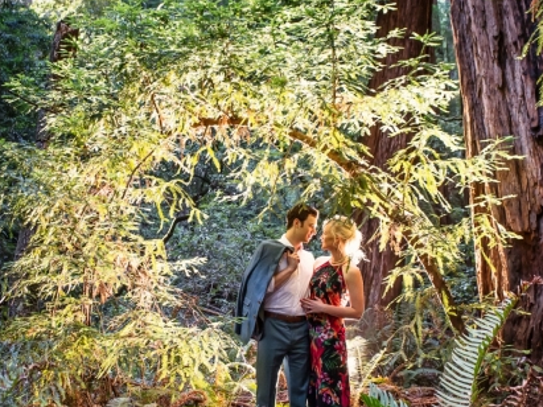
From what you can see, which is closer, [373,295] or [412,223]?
[412,223]

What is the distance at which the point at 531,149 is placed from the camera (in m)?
4.48

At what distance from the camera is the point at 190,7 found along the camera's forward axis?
12.9 ft

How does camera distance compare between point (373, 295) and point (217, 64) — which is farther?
point (373, 295)

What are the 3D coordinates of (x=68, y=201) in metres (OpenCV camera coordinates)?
(-1.20, -0.01, 4.16)

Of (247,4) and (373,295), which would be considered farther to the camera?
(373,295)

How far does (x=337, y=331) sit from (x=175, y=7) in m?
2.28

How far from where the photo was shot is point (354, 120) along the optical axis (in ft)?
13.8

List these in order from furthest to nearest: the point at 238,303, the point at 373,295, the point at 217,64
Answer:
the point at 373,295 → the point at 238,303 → the point at 217,64

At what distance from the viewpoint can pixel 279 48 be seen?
3988 millimetres

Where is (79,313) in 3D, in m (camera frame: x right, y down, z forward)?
(-1.25, 0.72, 4.61)

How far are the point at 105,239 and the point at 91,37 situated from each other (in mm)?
1435

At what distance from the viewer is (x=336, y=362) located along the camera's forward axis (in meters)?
4.55

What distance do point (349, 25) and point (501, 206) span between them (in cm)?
162

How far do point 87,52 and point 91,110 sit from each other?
43cm

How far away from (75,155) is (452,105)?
1166 centimetres

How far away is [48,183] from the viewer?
412 cm

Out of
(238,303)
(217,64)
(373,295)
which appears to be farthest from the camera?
(373,295)

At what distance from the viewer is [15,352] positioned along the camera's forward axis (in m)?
4.31

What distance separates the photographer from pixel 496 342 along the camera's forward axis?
4.36 metres

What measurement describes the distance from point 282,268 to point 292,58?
4.84 ft

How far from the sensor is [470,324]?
13.7ft

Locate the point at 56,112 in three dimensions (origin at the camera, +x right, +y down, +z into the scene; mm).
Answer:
(-1501, -631, 4899)
